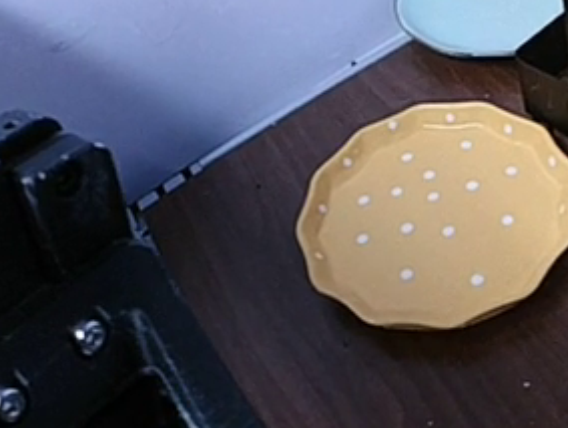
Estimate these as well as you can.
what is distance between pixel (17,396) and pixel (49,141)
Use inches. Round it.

2 in.

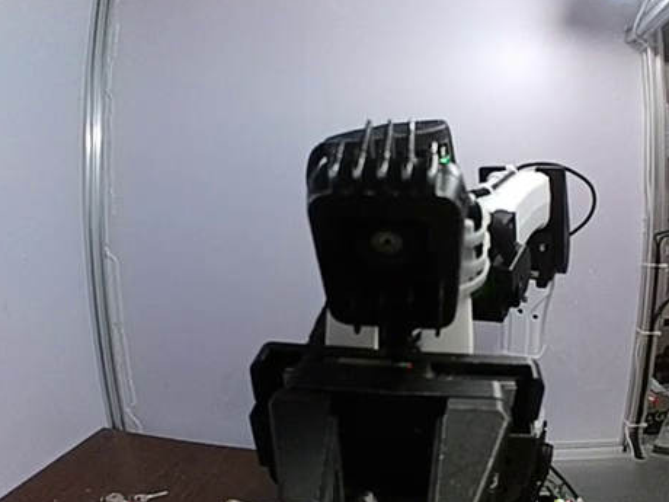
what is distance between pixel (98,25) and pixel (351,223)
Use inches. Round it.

40 in.

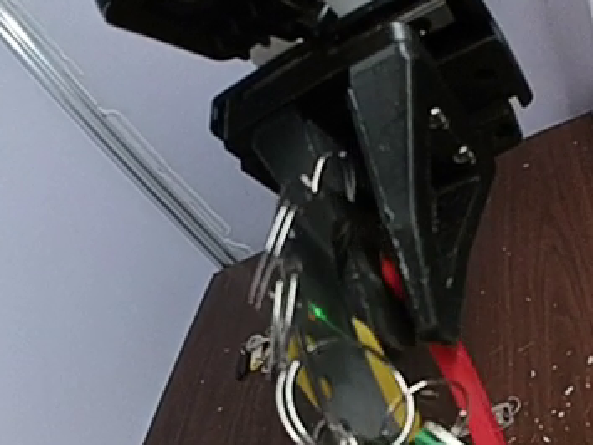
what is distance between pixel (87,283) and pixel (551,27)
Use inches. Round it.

30 in.

